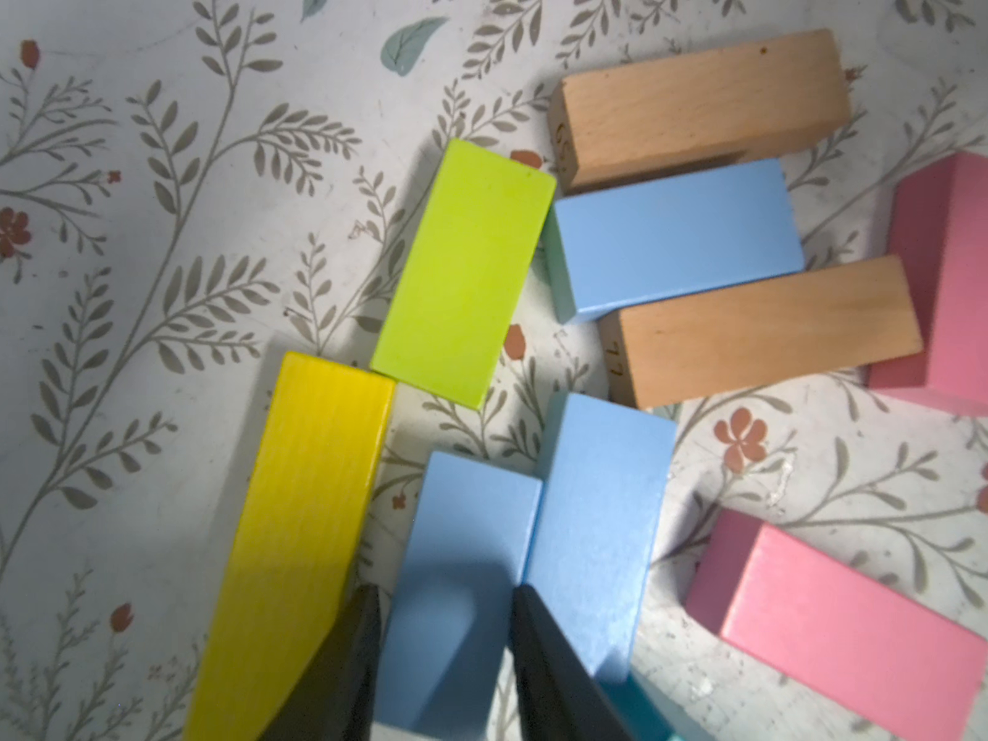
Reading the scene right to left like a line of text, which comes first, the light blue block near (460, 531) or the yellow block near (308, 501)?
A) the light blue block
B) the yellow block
A
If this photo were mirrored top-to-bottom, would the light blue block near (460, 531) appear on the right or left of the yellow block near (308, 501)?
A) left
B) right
B
